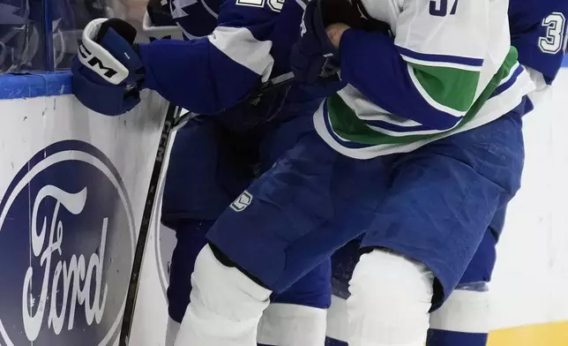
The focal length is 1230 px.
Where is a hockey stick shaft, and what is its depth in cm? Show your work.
Location: (251, 98)
Edge pixels: (174, 124), (293, 77)
Span in the image = sqrt((293 - 174)^2 + (124 - 77)^2) = 128 px
True span ≈ 30.0 cm
Distance = focal length * true span / span in the image = 1230 * 30.0 / 128 = 288.3 cm
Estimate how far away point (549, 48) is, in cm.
315.6
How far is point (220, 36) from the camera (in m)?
2.824
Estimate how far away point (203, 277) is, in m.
2.692
